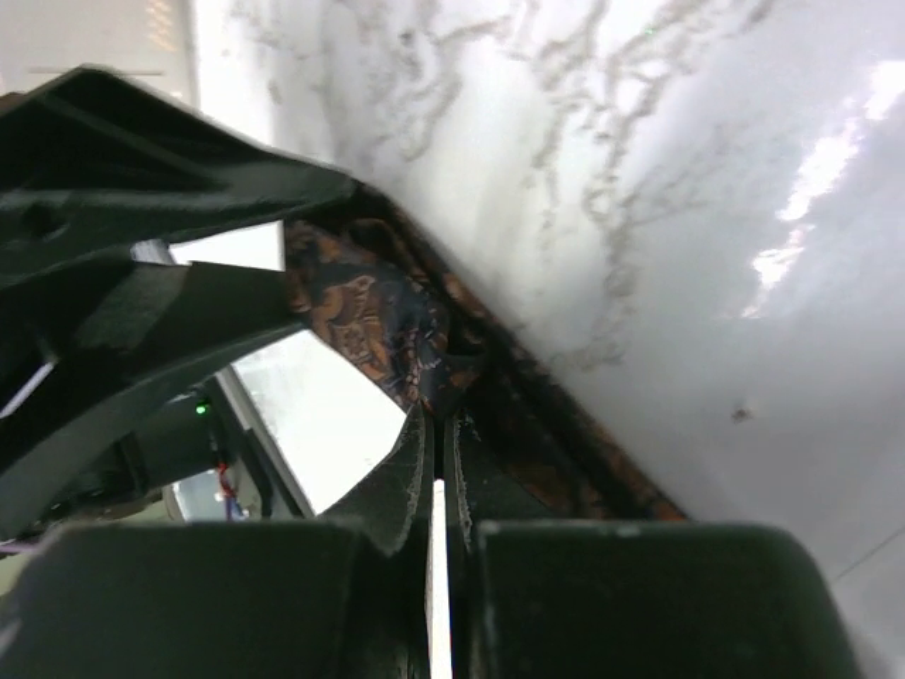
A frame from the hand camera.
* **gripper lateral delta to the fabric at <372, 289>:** Left 20 mm.
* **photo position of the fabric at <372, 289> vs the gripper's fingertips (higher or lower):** Higher.
